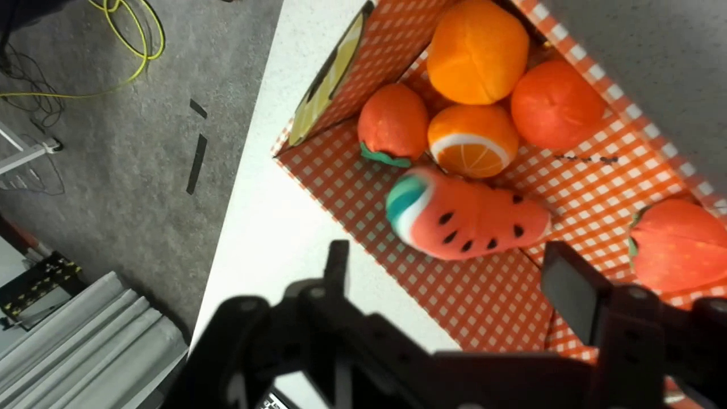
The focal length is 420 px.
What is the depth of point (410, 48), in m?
0.265
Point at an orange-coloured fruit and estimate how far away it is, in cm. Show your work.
Location: (480, 41)
Edges: (435, 28), (517, 80)
Apparent span = √((517 − 435)² + (80 − 28)²) = 97 px
True span ≈ 5.5 cm
Depth = focal length × true span ÷ apparent span = 420 × 5.5 ÷ 97 = 23.8 cm
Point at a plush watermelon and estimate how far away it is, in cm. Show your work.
Location: (460, 219)
Edges: (454, 259), (476, 181)
Apparent span = √((476 − 454)² + (259 − 181)²) = 81 px
True span ≈ 5.5 cm
Depth = focal length × true span ÷ apparent span = 420 × 5.5 ÷ 81 = 28.5 cm
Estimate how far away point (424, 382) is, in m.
0.078
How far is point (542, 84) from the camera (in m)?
0.228
